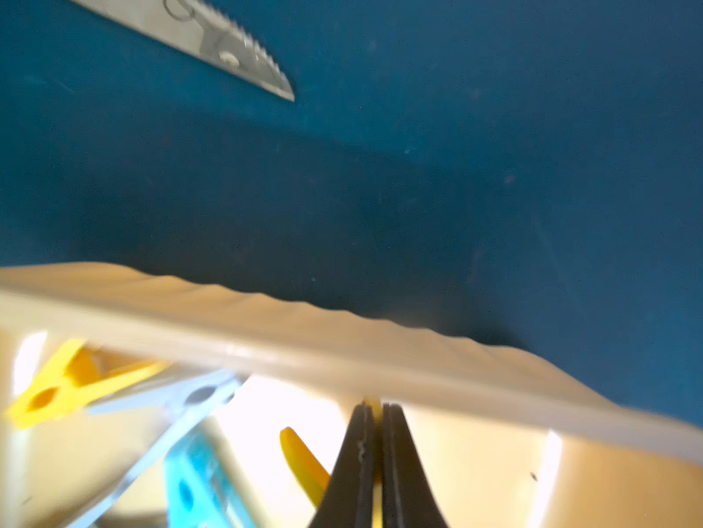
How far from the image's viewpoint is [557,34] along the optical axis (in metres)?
0.11

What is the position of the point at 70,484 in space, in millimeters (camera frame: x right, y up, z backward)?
(-113, -83, -124)

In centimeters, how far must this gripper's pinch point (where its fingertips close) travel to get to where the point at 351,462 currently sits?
2.6

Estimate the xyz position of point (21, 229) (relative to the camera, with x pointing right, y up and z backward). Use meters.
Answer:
(-0.125, 0.012, -0.117)

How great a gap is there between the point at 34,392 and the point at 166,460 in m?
0.05

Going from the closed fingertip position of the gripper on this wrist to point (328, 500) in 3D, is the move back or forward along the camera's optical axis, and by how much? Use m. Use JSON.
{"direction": "back", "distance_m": 0.032}

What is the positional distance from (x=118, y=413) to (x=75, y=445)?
22 millimetres

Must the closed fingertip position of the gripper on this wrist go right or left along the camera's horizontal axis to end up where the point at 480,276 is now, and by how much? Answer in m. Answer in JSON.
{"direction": "right", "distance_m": 0.044}

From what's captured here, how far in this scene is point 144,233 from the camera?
0.384 ft

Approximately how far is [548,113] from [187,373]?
16.5cm

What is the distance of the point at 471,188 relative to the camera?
11.5 cm

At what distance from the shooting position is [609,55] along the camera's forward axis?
0.11 meters

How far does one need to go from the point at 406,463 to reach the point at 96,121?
0.15 m

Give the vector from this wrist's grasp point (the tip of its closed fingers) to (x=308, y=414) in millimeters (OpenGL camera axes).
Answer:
(-26, -7, -28)

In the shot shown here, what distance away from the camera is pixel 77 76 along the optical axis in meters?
0.11

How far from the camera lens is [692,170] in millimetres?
115

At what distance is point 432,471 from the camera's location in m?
0.13

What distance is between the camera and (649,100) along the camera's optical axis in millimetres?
112

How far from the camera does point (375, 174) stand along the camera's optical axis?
0.377 feet

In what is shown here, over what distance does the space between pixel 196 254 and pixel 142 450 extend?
0.250 ft

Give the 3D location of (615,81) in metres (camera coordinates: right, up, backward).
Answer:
(0.104, 0.067, -0.111)

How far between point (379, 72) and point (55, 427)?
0.18 m
